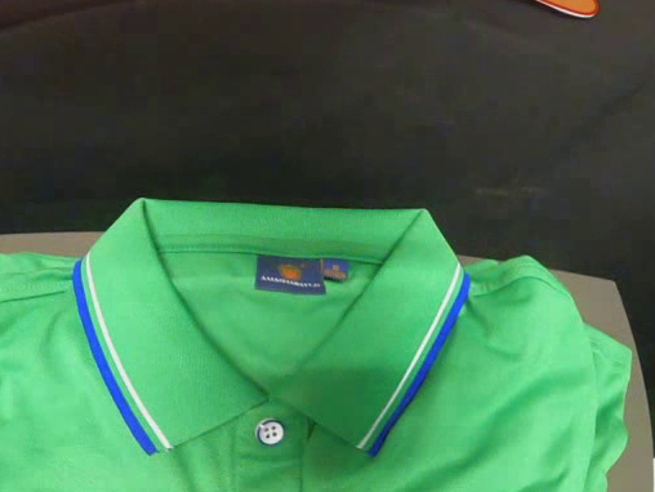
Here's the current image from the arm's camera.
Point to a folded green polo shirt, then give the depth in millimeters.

<41, 475>, 92mm

